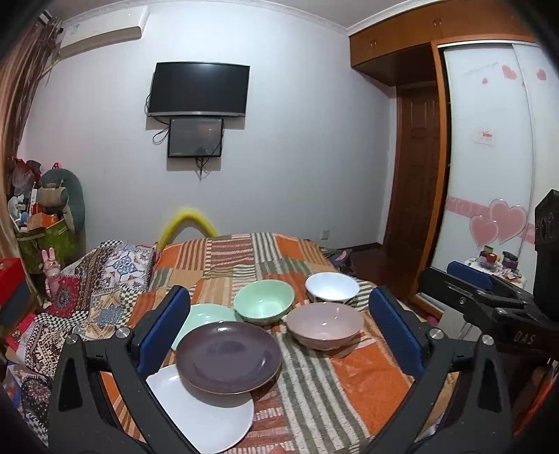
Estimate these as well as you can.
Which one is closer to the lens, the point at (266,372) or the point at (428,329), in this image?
the point at (428,329)

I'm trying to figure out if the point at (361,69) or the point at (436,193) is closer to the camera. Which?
the point at (436,193)

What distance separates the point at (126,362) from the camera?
4.8 centimeters

